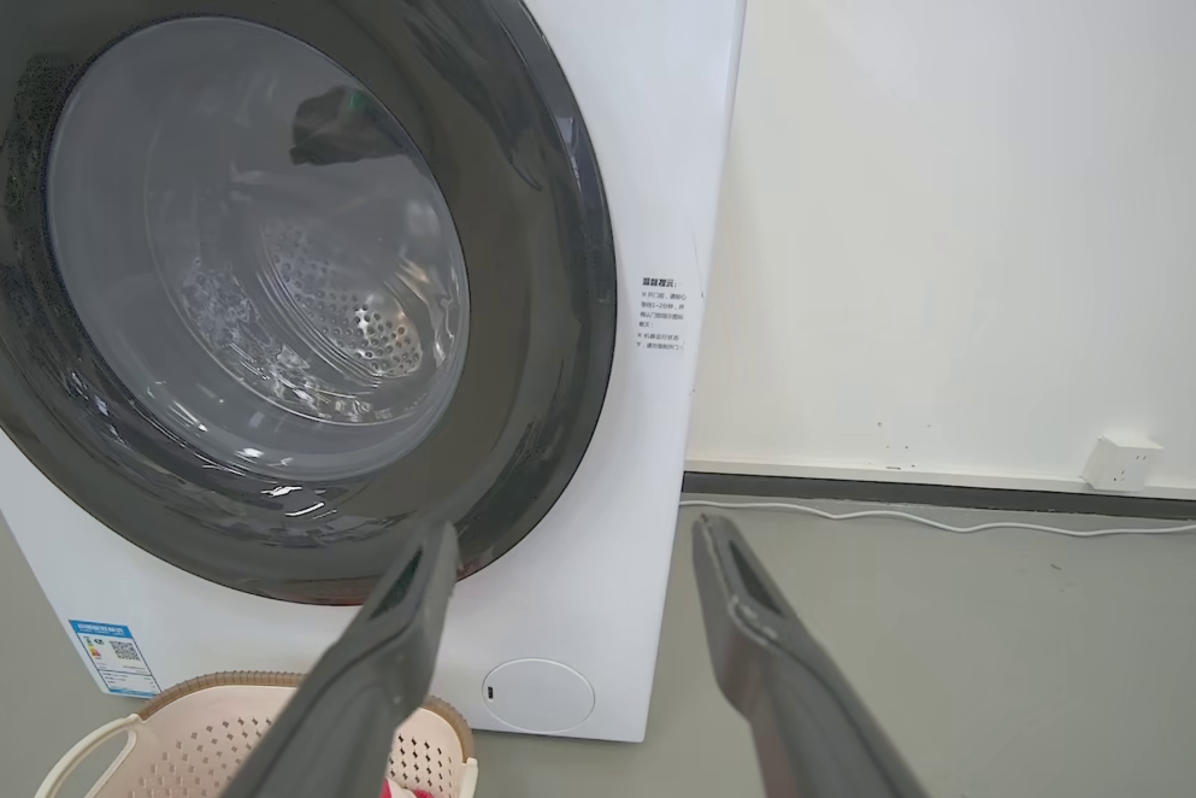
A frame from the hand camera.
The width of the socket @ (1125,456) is 3.9 in.
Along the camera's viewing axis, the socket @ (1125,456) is 35.1 in out.
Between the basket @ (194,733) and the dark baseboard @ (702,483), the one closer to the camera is the basket.
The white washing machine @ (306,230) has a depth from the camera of 16.0 in.
